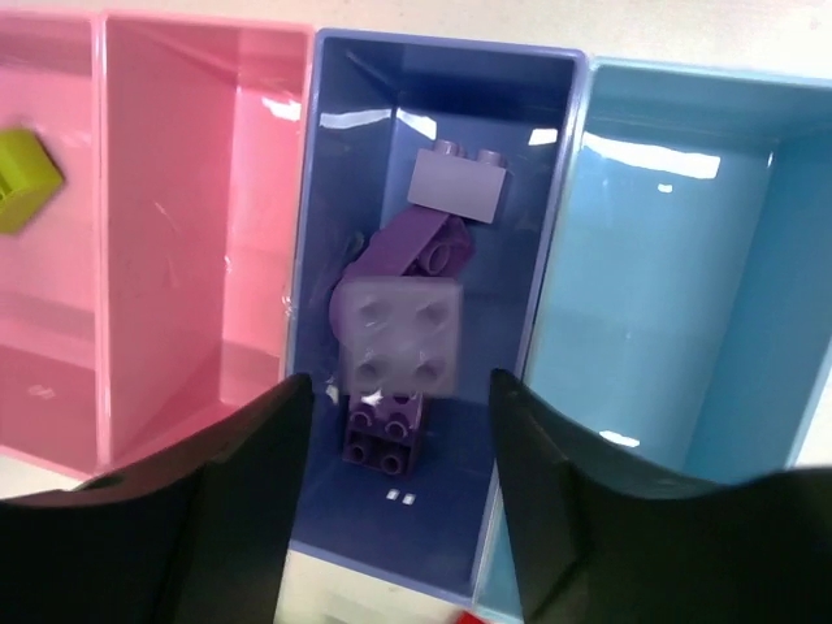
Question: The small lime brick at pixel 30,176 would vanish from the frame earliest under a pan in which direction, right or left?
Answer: right

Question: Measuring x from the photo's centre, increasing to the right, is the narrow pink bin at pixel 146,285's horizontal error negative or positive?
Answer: negative

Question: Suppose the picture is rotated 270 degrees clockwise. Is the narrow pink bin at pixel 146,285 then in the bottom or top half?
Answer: bottom

